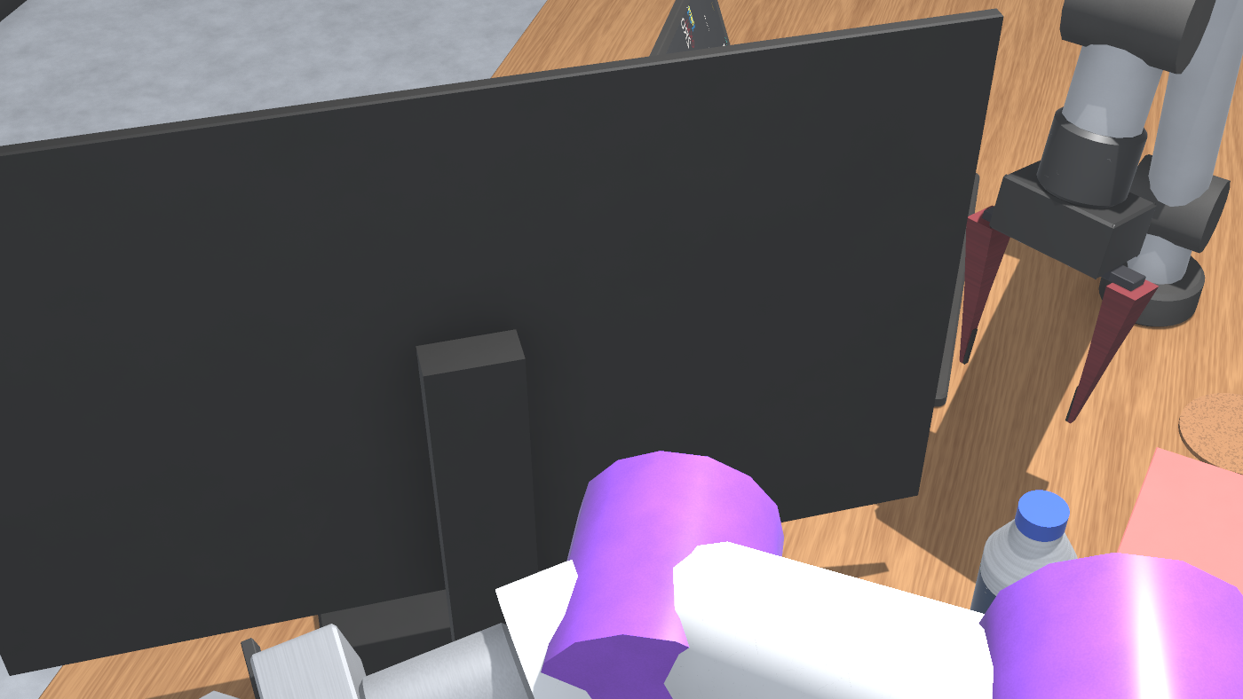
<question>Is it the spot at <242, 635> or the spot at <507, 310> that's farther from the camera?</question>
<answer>the spot at <242, 635></answer>
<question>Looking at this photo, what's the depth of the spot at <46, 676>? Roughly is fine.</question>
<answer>1.88 m</answer>
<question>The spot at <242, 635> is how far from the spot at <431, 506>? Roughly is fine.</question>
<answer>0.21 m</answer>
